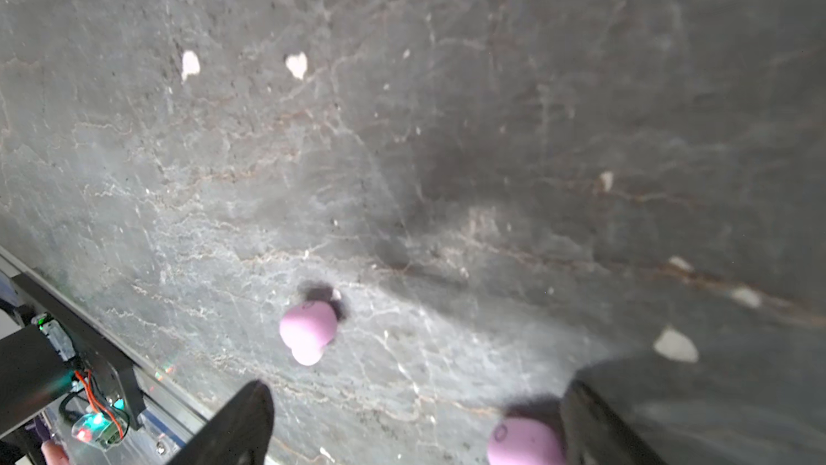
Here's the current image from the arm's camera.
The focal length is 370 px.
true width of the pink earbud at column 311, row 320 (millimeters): 19
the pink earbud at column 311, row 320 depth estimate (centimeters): 12
